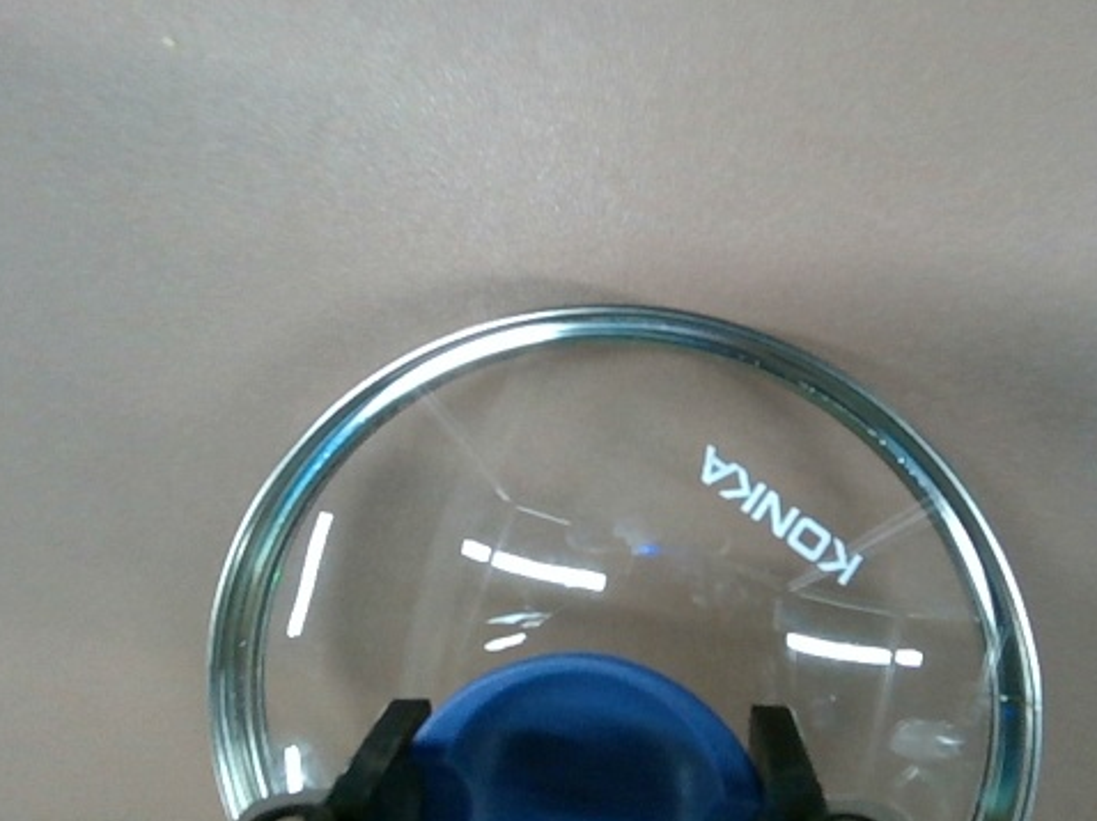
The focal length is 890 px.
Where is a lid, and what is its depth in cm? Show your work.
Location: (662, 491)
Edges: (232, 548), (1017, 600)
Span in the image = √((1017 - 232)² + (600 - 548)²) = 787 px
True span ≈ 16.3 cm
Distance = focal length · true span / span in the image = 890 · 16.3 / 787 = 18.4 cm
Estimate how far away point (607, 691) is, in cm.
14.0
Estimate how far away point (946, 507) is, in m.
0.178
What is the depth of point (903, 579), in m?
0.194
